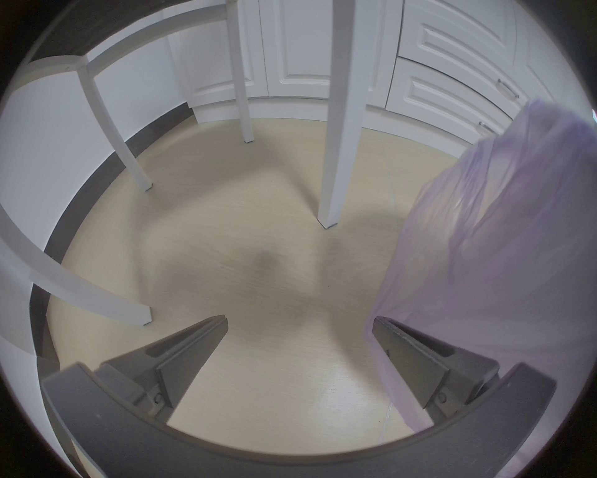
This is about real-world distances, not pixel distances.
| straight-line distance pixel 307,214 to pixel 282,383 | 24.6 centimetres |
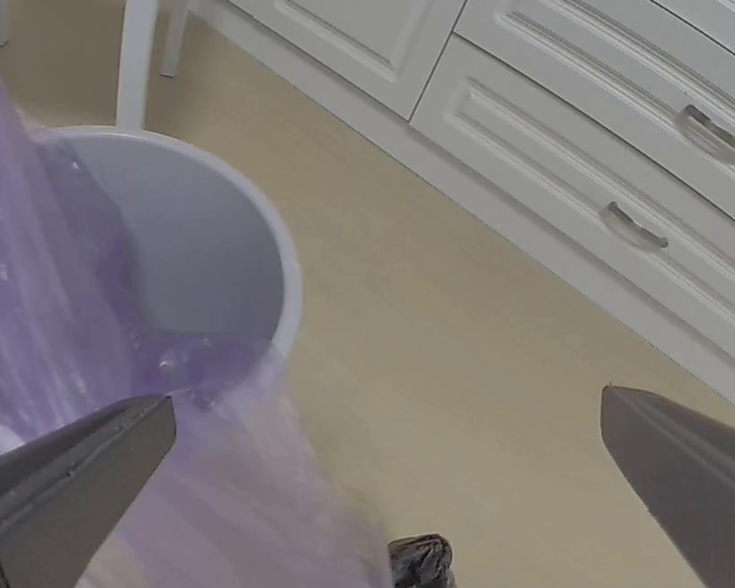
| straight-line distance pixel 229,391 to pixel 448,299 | 47.6 centimetres |
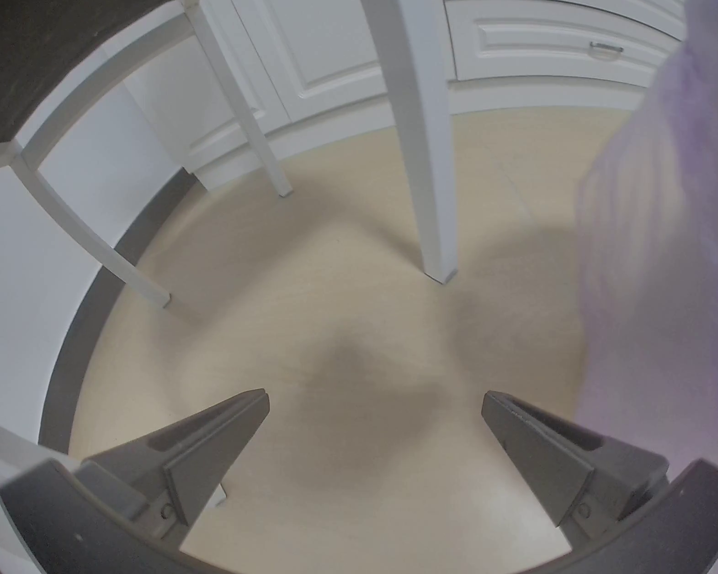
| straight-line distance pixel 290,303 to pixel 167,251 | 52.4 centimetres |
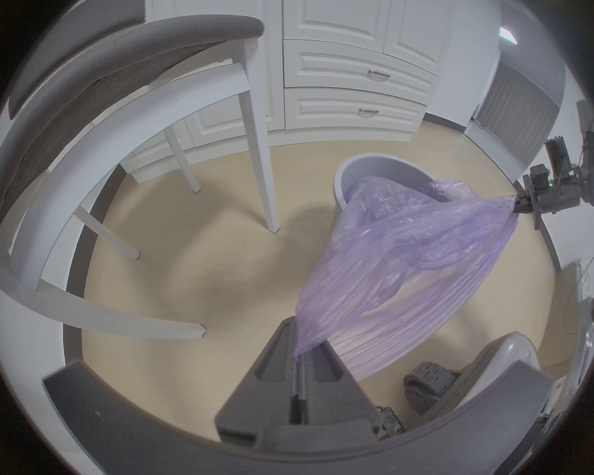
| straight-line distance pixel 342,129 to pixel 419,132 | 85.6 centimetres |
